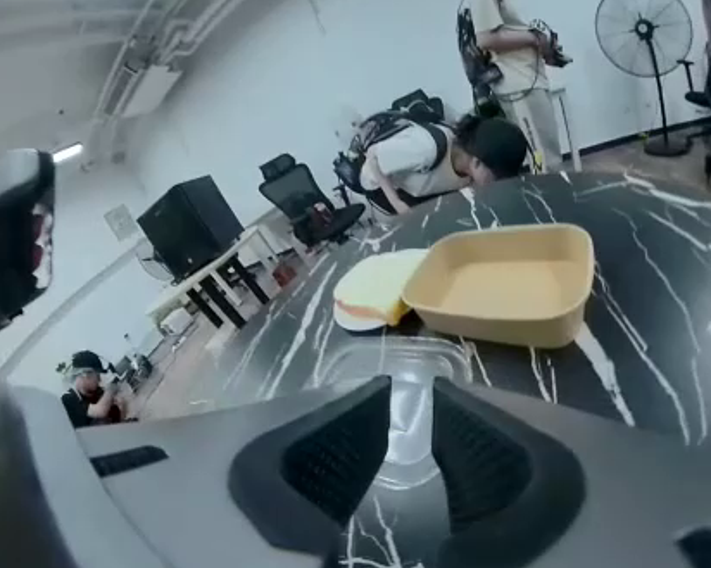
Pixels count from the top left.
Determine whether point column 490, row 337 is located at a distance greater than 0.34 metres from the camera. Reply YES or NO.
NO.
